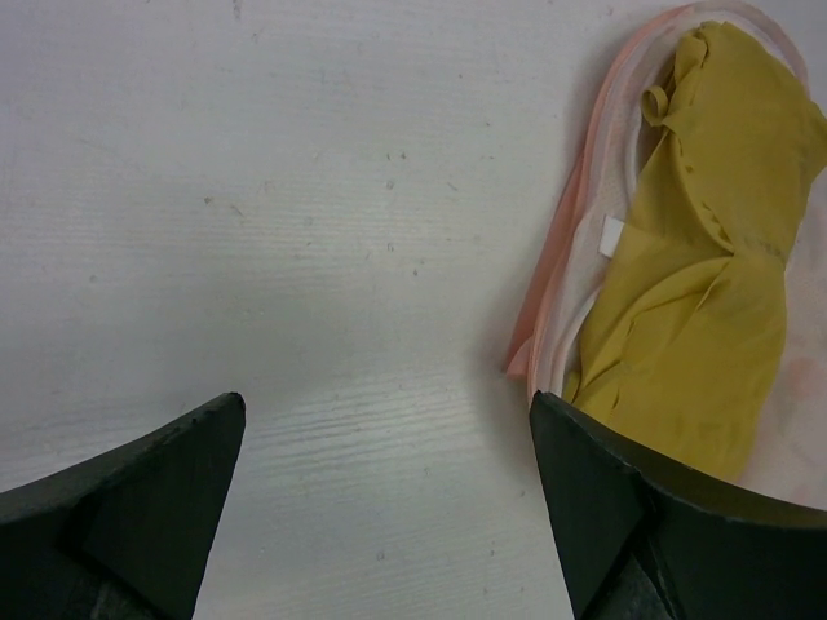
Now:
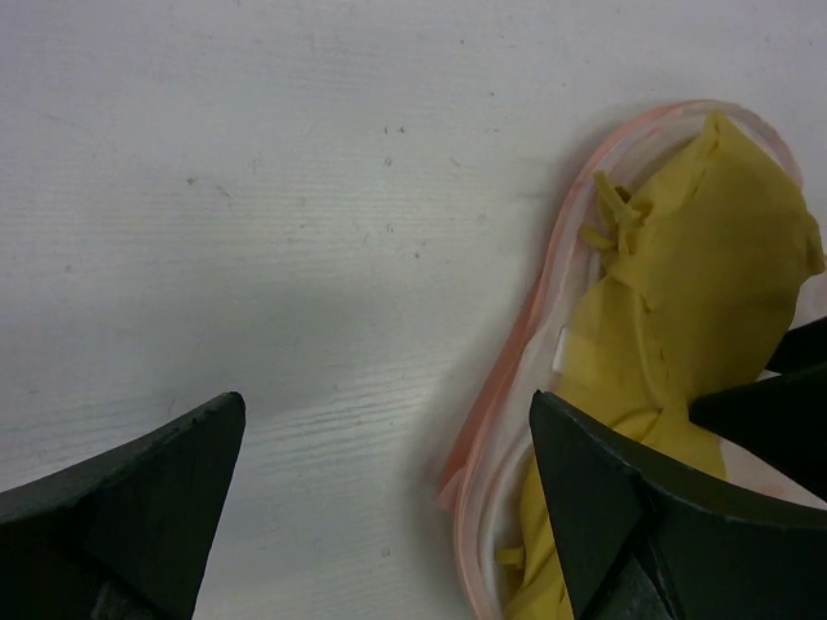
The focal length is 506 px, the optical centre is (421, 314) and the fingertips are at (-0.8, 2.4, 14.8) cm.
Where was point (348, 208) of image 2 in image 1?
[351, 228]
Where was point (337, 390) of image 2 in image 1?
[338, 399]
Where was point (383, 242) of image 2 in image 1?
[383, 260]
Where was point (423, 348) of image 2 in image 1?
[419, 360]
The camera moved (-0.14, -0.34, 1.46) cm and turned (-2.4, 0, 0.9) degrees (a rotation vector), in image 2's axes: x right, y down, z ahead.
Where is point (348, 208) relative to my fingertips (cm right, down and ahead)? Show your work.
In image 1: (351, 228)
Lens distortion: small
With the camera's turn undone = (351, 228) rotated by (2.4, 0, -0.9) degrees = (349, 207)
Disparity in x = 349 - 348 = 1 px, too small to triangulate
Depth: about 22.4 cm
Right of the camera = (x - centre x) * depth / focal length = (348 - 421) * 22.4 / 506 = -3.2 cm
Down from the camera = (y - centre y) * depth / focal length = (208 - 314) * 22.4 / 506 = -4.7 cm
From the fingertips = (right, down, depth) - fingertips = (-3.2, -4.7, 22.4) - (-0.8, 2.4, 14.8) = (-2.4, -7.1, 7.6) cm
Would the fingertips close on that exact spot? no
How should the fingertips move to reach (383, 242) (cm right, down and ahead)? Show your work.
In image 1: (383, 260)
Lens distortion: small
With the camera's turn undone = (383, 260) rotated by (2.4, 0, -0.9) degrees = (382, 239)
Disparity in y = 239 - 242 = -3 px, too small to triangulate
Depth: about 23.1 cm
Right of the camera = (x - centre x) * depth / focal length = (383 - 421) * 23.1 / 506 = -1.7 cm
Down from the camera = (y - centre y) * depth / focal length = (242 - 314) * 23.1 / 506 = -3.3 cm
From the fingertips = (right, down, depth) - fingertips = (-1.7, -3.3, 23.1) - (-0.8, 2.4, 14.8) = (-0.9, -5.7, 8.3) cm
Would the fingertips close on that exact spot? no
